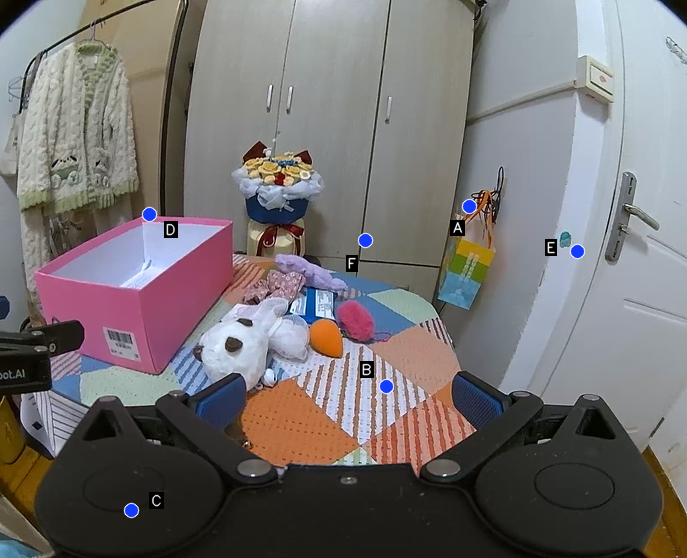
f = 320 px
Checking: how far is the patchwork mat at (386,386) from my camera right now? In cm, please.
36.4 cm.
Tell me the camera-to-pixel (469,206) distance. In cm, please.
106.6 cm.
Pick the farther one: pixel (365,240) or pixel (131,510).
Pixel (365,240).
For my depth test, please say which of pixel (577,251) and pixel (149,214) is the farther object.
Pixel (149,214).
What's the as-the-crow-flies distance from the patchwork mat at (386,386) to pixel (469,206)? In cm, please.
92.5 cm.
